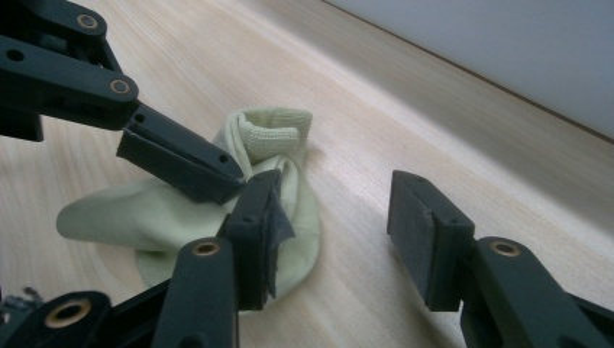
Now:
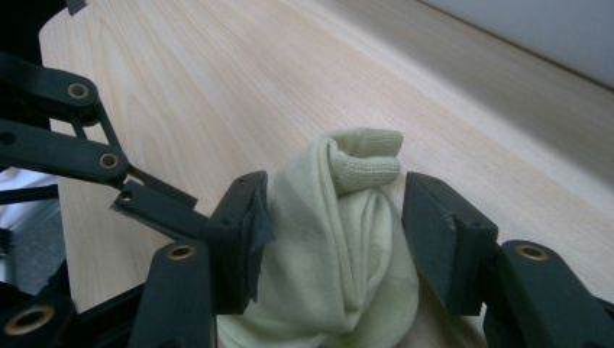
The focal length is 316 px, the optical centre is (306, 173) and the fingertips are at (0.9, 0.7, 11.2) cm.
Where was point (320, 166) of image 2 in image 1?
[233, 136]
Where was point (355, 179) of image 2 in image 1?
[260, 144]
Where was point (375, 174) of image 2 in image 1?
[277, 140]
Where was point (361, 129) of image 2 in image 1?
[272, 107]
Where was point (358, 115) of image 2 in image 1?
[280, 102]
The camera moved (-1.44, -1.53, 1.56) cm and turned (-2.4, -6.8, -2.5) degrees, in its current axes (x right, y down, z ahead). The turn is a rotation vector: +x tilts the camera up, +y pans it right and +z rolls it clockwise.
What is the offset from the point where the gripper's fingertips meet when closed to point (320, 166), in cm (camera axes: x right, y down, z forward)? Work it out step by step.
Match in image 1: (233, 136)
Lens distortion: small
Corrected for the turn = (233, 136) rotated by (2.4, 6.8, 2.5) degrees = (273, 121)
Disparity in x = 273 - 320 = -47 px
Pixels from centre = 273 - 306 = -33 px
Depth = (focal length * move right - pixels from centre * move ahead) / disparity = (316 * (-1.44) - (-33) * 1.56) / (-47) = (-455.04 - (-51.48)) / (-47) = -403.56 / (-47) = 8.6 cm
Right of the camera = (x - centre x) * depth / focal length = (320 - 306) * 8.6 / 316 = 0.4 cm
Down from the camera = (y - centre y) * depth / focal length = (166 - 173) * 8.6 / 316 = -0.2 cm
From the fingertips = (right, down, depth) - fingertips = (0.4, -0.2, 8.6) - (0.9, 0.7, 11.2) = (-0.5, -0.9, -2.6) cm
Between the fingers? maybe
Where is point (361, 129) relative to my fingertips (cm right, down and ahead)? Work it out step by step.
Match in image 1: (272, 107)
Lens distortion: small
Corrected for the turn = (272, 107) rotated by (2.4, 6.8, 2.5) degrees = (313, 93)
Disparity in x = 313 - 361 = -48 px
Pixels from centre = 313 - 306 = 7 px
Depth = (focal length * move right - pixels from centre * move ahead) / disparity = (316 * (-1.44) - 7 * 1.56) / (-48) = (-455.04 - 10.92) / (-48) = -465.96 / (-48) = 9.7 cm
Right of the camera = (x - centre x) * depth / focal length = (361 - 306) * 9.7 / 316 = 1.7 cm
Down from the camera = (y - centre y) * depth / focal length = (129 - 173) * 9.7 / 316 = -1.4 cm
From the fingertips = (right, down, depth) - fingertips = (1.7, -1.4, 9.7) - (0.9, 0.7, 11.2) = (0.8, -2.1, -1.5) cm
Between the fingers? no
